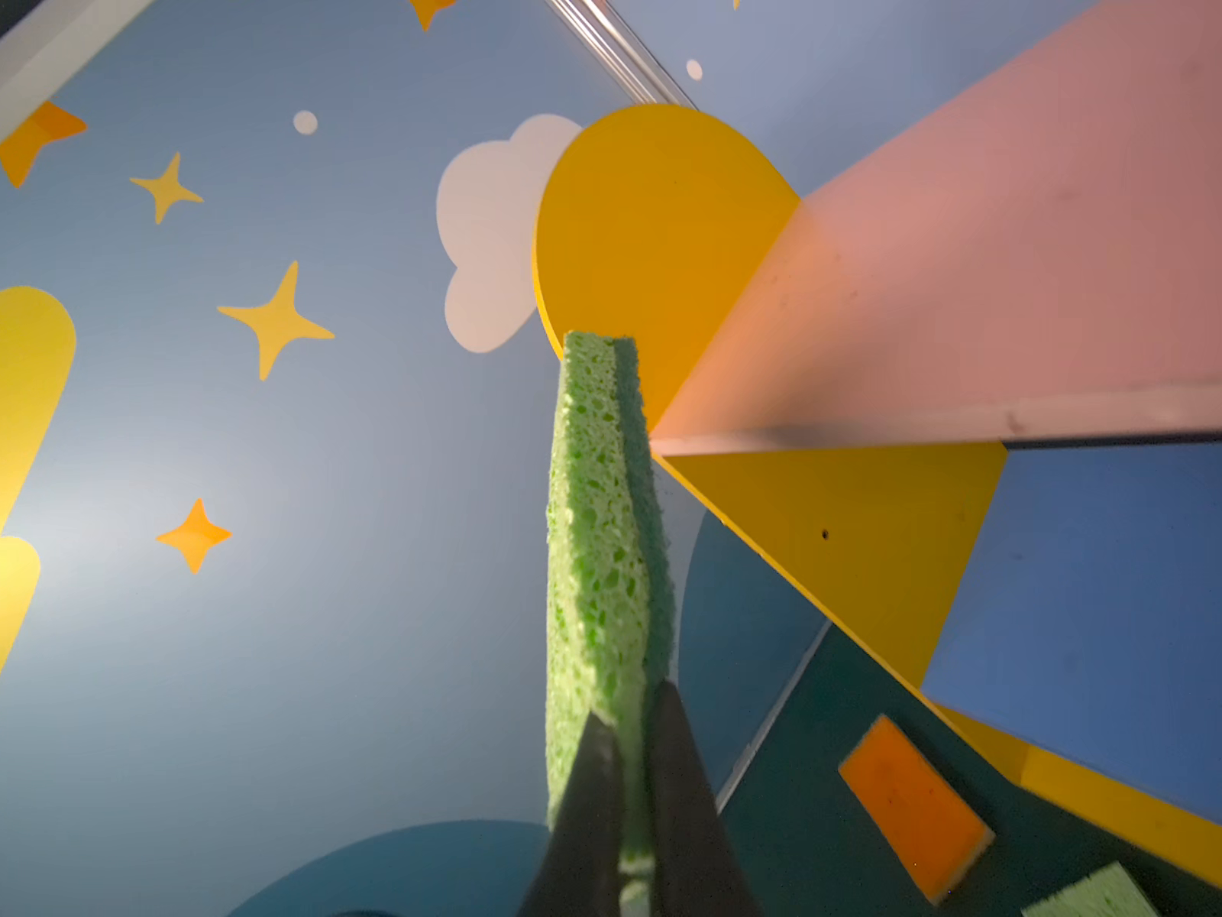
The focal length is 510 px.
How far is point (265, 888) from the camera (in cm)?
53.1
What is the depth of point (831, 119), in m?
0.492
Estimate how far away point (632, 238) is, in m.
0.302
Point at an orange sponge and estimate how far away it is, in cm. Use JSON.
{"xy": [935, 832], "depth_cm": 41.1}
